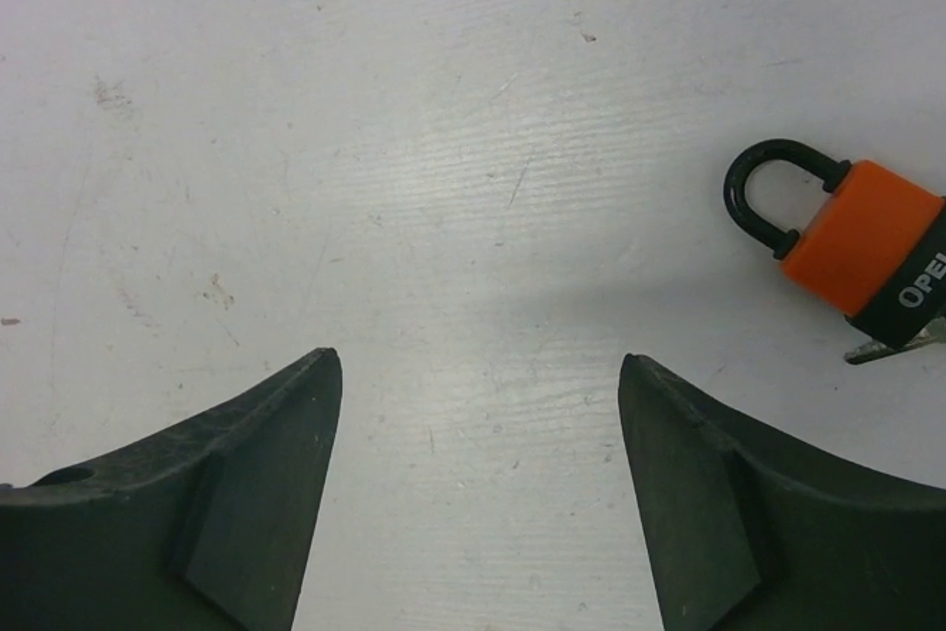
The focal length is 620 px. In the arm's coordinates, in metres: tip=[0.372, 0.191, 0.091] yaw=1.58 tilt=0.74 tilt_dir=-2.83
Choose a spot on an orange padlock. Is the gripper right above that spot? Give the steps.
Orange padlock: at (866, 239)
Where the gripper would land: (543, 296)
Gap right in the picture ~ 0.101 m
Gap up in the picture ~ 0.027 m
Picture right, in the arm's axes = (cos(yaw), sin(yaw)) = (cos(1.58), sin(1.58)) = (-0.009, 1.000)
Picture up, in the arm's axes = (-sin(yaw), cos(yaw)) = (-1.000, -0.009)
Move = gap right * picture right + gap up * picture up = 0.101 * (-0.009, 1.000) + 0.027 * (-1.000, -0.009) = (-0.028, 0.101) m
Target = tip + move = (0.372, 0.191) + (-0.028, 0.101) = (0.344, 0.292) m
Distance to move = sqrt((-0.028)**2 + 0.101**2) = 0.105 m
Lined up (within 0.02 m)? 0.105 >= 0.02, so no
